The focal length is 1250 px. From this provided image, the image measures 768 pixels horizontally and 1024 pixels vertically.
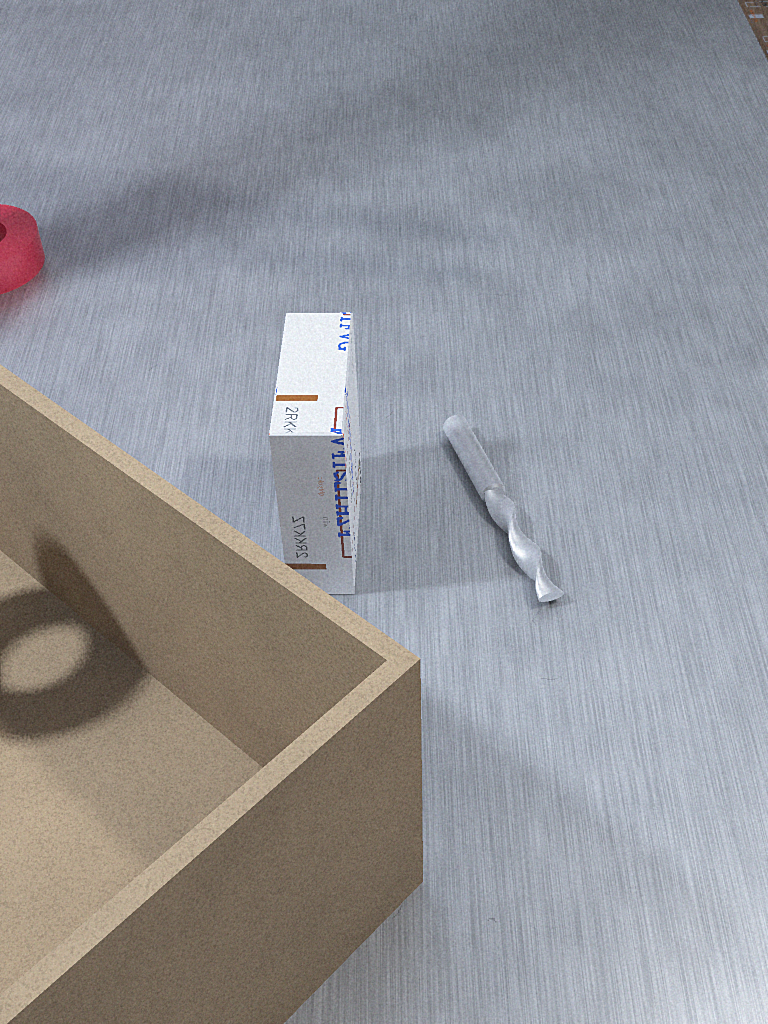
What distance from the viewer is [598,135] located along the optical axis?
2.573ft

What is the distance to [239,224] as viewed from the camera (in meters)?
0.722

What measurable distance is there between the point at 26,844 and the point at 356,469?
0.199 m

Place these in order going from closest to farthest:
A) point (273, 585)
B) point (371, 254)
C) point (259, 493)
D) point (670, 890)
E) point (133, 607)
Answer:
point (273, 585) → point (670, 890) → point (133, 607) → point (259, 493) → point (371, 254)

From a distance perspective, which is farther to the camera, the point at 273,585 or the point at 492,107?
the point at 492,107

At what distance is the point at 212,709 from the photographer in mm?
459

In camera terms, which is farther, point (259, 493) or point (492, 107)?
point (492, 107)

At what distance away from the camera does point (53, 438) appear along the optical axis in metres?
0.424

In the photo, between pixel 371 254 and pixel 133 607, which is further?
pixel 371 254

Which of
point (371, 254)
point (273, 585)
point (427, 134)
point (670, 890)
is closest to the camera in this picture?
point (273, 585)

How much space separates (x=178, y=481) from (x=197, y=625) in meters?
0.157

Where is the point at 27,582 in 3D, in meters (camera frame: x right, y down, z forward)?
(-0.149, 0.029, 0.524)

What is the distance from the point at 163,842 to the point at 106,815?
24mm

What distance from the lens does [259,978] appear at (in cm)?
36.1

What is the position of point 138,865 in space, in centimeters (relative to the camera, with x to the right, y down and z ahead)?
(-8.4, 12.1, 42.9)

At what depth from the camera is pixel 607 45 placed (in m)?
0.874

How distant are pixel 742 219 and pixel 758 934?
437 mm

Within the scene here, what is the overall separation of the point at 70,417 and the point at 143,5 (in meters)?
0.638

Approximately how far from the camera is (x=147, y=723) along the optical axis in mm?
471

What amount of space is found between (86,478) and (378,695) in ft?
0.481

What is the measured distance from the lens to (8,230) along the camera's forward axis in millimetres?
689

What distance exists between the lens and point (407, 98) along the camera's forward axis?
827 millimetres

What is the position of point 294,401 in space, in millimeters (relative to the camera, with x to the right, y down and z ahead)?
(-33, -41, 469)
